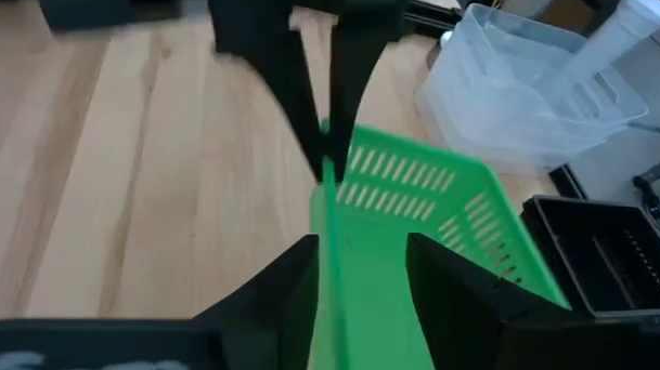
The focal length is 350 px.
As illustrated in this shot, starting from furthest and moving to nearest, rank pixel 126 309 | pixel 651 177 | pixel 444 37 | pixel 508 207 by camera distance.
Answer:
1. pixel 651 177
2. pixel 444 37
3. pixel 126 309
4. pixel 508 207

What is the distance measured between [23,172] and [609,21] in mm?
3459

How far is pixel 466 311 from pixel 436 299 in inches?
0.57

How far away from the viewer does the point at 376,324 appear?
0.614 feet

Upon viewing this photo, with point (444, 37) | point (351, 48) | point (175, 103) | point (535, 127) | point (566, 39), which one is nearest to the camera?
point (351, 48)

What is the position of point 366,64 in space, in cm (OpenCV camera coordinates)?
(1.5, -4.9, 14.2)

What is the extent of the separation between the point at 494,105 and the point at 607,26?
310.6 cm

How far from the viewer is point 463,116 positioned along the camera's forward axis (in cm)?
36.9

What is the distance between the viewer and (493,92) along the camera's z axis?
1.105 ft

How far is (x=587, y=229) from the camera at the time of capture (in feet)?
1.274

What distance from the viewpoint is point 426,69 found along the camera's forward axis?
515 mm

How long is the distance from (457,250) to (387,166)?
0.071 meters

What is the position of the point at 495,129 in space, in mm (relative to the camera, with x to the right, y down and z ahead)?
(169, -57, 359)

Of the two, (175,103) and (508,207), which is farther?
(175,103)

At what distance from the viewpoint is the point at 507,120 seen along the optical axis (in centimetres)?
34.9

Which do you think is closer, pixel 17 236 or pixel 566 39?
pixel 17 236

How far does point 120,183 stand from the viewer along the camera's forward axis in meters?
0.273

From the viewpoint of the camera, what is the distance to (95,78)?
32.2cm

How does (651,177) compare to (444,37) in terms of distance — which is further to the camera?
(651,177)

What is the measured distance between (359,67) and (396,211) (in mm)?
122

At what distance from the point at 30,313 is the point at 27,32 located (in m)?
0.269

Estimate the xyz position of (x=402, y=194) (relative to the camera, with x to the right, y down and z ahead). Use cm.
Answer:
(4.8, 0.6, 23.2)

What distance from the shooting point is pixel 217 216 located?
28.3 centimetres
